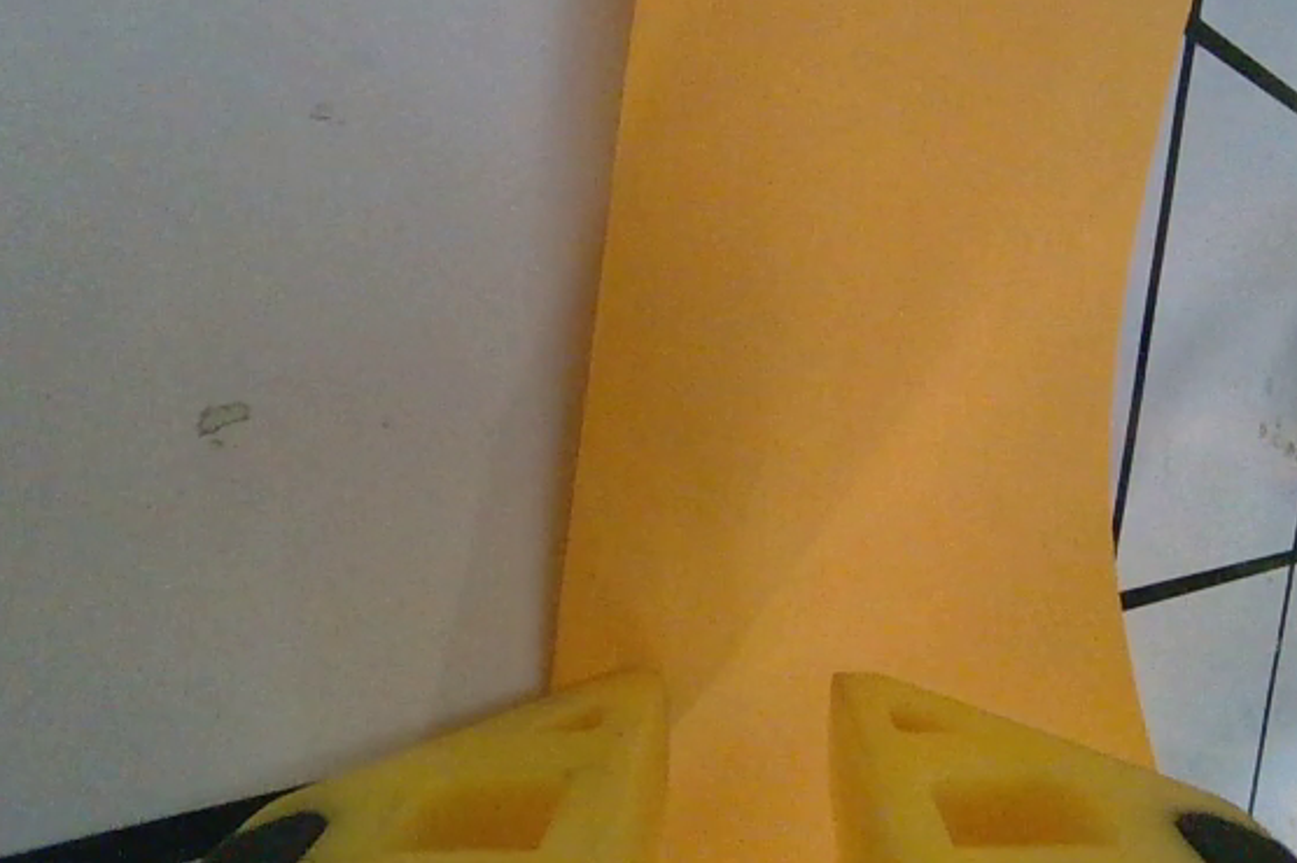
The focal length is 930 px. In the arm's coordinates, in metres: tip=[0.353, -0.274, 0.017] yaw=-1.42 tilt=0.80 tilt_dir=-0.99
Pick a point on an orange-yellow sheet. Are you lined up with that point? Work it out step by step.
Orange-yellow sheet: at (908, 17)
Spot straight below the gripper: (699, 690)
Error right in the picture ~ 0.030 m
Error up in the picture ~ 0.073 m
Picture right, in the arm's axes = (cos(yaw), sin(yaw)) = (cos(-1.42), sin(-1.42)) = (0.150, -0.989)
Picture up, in the arm's axes = (-sin(yaw), cos(yaw)) = (0.989, 0.150)
Move = error right * picture right + error up * picture up = 0.030 * (0.150, -0.989) + 0.073 * (0.989, 0.150) = (0.077, -0.019) m
Goal = tip + move = (0.353, -0.274) + (0.077, -0.019) = (0.430, -0.293) m
Length of the move = sqrt(0.077**2 + (-0.019)**2) = 0.079 m
Lined up (within 0.02 m)? 0.079 >= 0.02, so no
